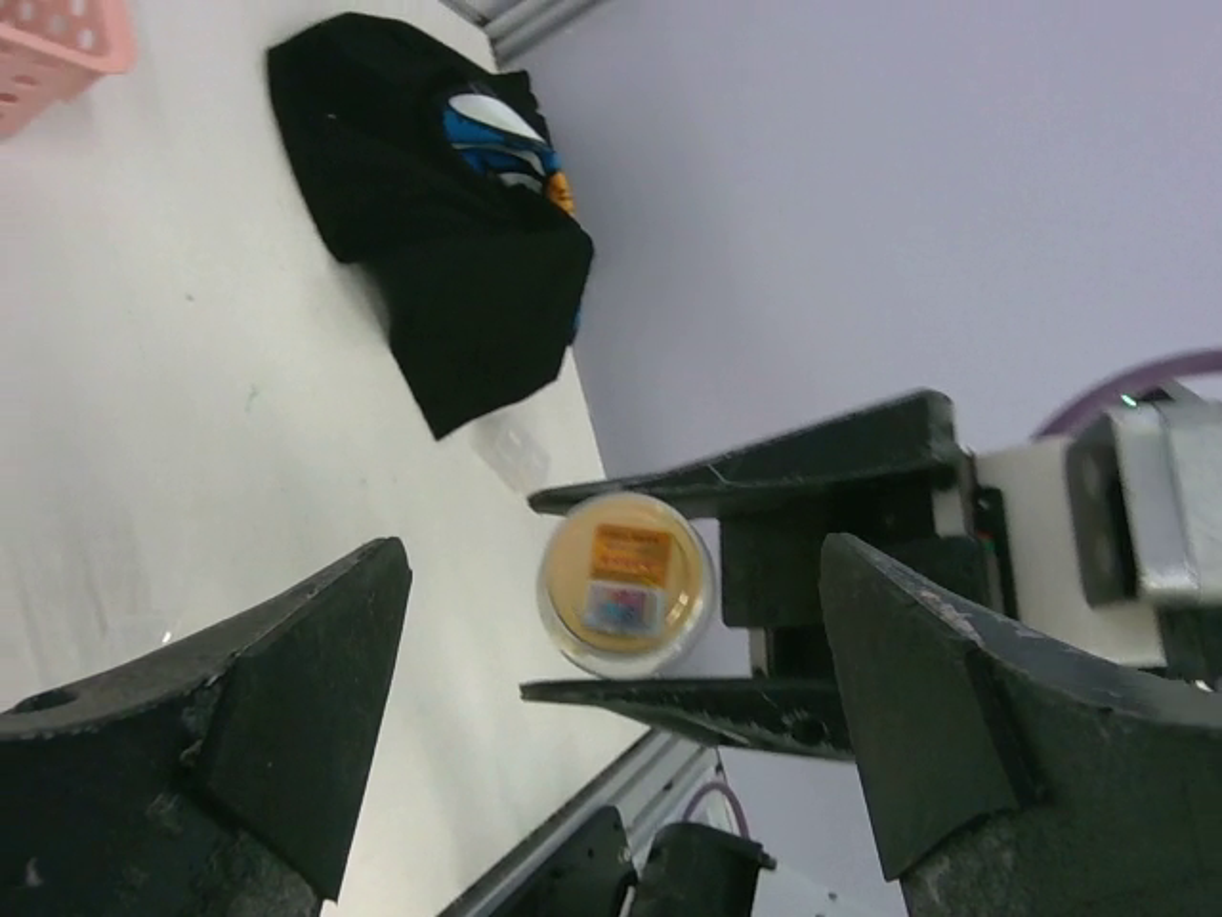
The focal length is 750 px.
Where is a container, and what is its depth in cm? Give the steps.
Position in the image: (625, 572)
Edges: (571, 658), (679, 514)
Size in the image = sqrt((679 - 571)^2 + (658 - 514)^2) = 180 px
True size: about 4.2 cm
Distance from the camera = focal length * true size / size in the image = 750 * 4.2 / 180 = 17.5 cm
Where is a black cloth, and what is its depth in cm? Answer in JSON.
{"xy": [478, 262], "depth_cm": 51.2}
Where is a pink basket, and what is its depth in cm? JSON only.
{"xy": [58, 42], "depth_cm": 30.2}
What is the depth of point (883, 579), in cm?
11.6
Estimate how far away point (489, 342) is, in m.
0.54
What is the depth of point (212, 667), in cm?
8.4
